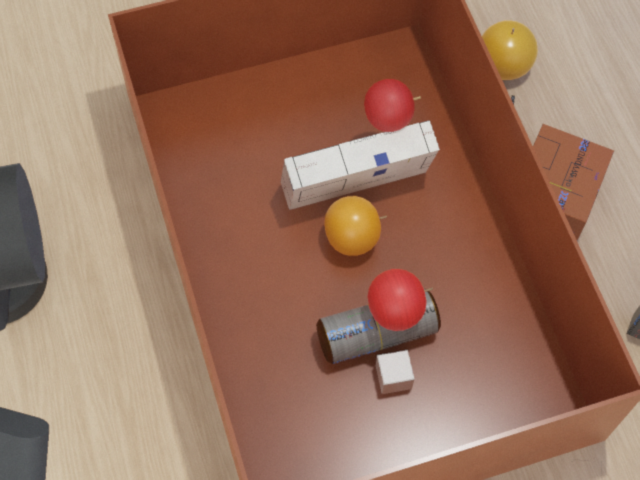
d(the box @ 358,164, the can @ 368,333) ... 0.2 metres
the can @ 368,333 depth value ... 1.2 metres
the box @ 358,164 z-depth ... 1.3 metres
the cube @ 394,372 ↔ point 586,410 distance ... 0.2 metres
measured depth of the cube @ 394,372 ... 1.2 metres
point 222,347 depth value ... 1.3 metres
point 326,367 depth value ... 1.3 metres
